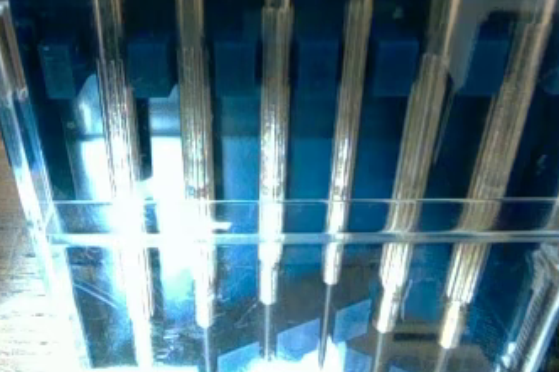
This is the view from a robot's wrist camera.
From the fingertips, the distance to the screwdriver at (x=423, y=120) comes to 49 mm.
